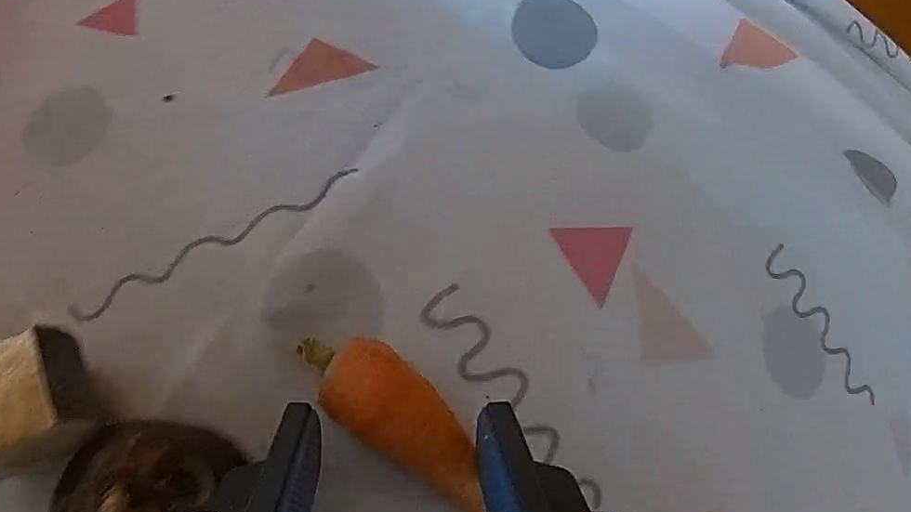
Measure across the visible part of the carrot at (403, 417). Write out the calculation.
Real size ≈ 1.9 cm
Opposite edges: (376, 450), (432, 385)
Size in pixels = √((432 − 376)² + (450 − 385)²) = 86 px
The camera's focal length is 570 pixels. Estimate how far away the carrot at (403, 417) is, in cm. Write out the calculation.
Distance from the camera = focal length × real size / size in pixels = 570 × 1.9 / 86 = 12.6 cm
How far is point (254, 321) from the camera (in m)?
0.14
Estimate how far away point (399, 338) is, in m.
0.14
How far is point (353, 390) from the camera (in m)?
0.12
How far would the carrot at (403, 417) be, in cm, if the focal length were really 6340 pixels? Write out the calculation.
Distance from the camera = focal length × real size / size in pixels = 6340 × 1.9 / 86 = 140.1 cm
